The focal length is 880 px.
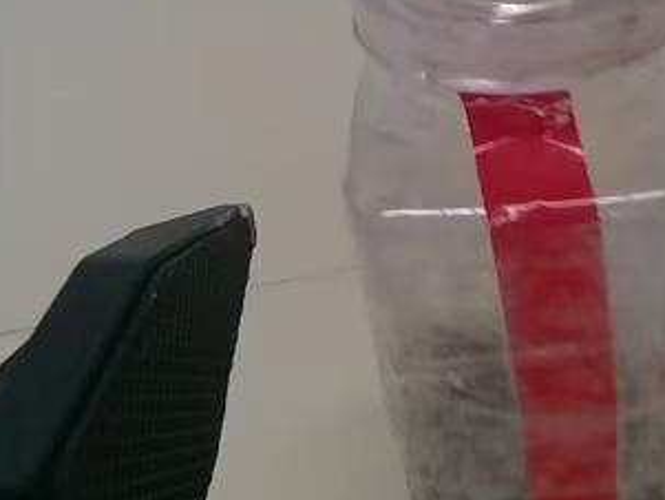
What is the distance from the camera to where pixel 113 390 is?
2.72 inches

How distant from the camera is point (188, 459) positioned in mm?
83

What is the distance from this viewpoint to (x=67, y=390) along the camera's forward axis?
0.067 metres

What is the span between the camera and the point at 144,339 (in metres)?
0.074

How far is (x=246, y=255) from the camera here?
0.337ft

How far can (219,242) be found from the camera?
9.3 centimetres

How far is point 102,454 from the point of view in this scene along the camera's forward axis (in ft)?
0.222

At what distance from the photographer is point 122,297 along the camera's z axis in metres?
0.075
